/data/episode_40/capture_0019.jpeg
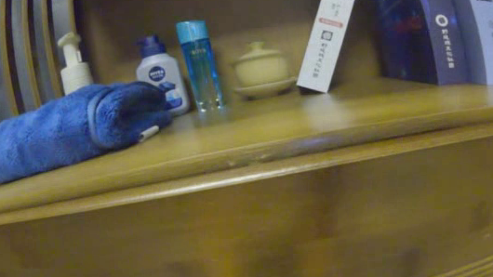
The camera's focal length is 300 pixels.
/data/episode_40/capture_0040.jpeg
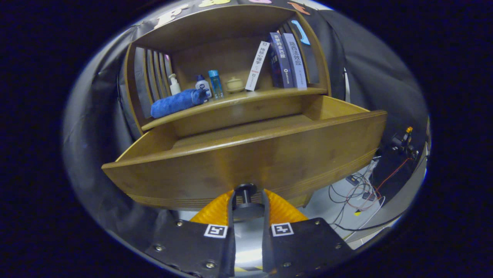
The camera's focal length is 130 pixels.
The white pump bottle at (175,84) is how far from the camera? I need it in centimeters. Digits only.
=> 41.3
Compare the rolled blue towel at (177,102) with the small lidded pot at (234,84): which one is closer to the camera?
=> rolled blue towel
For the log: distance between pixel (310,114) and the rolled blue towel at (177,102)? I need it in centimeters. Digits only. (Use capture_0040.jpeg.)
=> 41.3
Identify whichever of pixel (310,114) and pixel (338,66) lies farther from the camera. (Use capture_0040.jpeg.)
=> pixel (338,66)
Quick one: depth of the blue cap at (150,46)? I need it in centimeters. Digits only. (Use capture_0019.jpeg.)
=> 40.4
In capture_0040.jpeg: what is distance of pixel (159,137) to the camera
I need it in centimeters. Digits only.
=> 31.2
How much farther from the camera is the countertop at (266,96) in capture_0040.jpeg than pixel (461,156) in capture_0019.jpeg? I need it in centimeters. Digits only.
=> 15.9
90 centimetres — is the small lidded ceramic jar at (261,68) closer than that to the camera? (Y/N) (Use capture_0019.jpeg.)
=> Y
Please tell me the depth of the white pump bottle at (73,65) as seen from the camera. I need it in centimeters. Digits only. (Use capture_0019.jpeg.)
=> 37.7
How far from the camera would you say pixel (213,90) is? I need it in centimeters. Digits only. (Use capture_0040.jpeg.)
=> 47.8
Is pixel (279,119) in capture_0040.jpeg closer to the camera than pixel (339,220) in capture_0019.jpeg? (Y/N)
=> N
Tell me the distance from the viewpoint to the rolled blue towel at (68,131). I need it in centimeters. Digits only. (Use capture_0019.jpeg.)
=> 19.8
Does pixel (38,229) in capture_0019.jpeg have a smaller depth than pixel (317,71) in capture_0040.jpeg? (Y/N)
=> Y
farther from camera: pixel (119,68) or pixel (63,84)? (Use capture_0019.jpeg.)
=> pixel (119,68)
